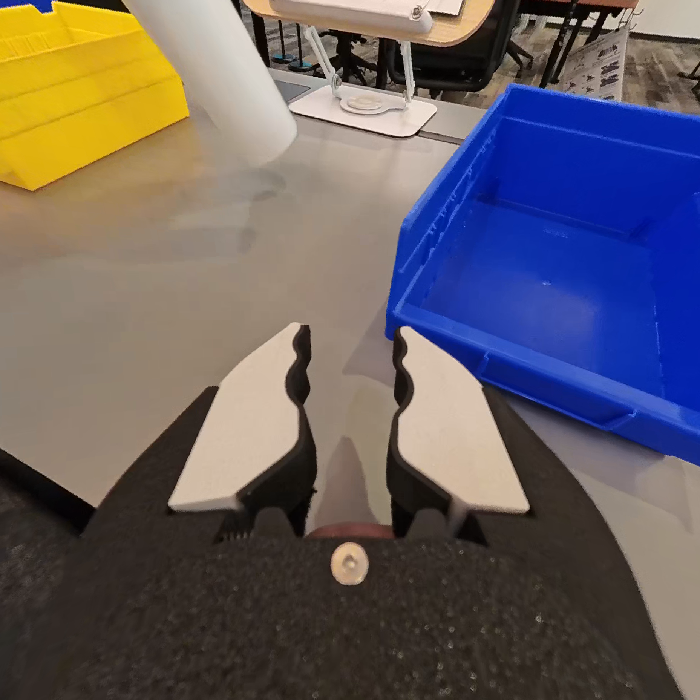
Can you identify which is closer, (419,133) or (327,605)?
(327,605)

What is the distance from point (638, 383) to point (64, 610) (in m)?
0.310

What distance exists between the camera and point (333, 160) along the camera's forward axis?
41.9 centimetres

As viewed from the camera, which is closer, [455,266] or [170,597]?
[170,597]

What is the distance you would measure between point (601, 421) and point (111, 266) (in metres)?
0.396

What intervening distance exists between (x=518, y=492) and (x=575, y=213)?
0.398 metres

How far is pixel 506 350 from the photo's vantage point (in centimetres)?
17.4

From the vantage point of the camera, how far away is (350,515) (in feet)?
0.550

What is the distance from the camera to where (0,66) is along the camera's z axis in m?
0.285

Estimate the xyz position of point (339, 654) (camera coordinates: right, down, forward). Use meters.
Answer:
(-0.001, 0.040, 0.040)

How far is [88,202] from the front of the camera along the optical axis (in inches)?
13.35

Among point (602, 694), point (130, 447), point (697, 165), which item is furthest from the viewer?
point (697, 165)

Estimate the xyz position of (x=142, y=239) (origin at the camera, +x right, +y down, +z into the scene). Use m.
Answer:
(-0.205, -0.109, 0.304)

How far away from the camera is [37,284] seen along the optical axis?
0.265 metres

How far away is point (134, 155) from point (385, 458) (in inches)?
19.49

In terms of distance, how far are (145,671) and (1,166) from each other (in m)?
0.486

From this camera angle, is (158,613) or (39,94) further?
(39,94)

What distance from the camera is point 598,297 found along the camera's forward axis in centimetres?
27.3

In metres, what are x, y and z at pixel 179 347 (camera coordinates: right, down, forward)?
(-0.128, -0.002, 0.231)

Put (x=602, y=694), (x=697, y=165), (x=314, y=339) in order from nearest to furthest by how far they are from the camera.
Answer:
(x=602, y=694) → (x=314, y=339) → (x=697, y=165)

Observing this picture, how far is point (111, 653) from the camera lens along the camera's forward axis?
4.0cm

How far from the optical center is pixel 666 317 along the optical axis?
24.8cm

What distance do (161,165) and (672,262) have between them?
568 mm
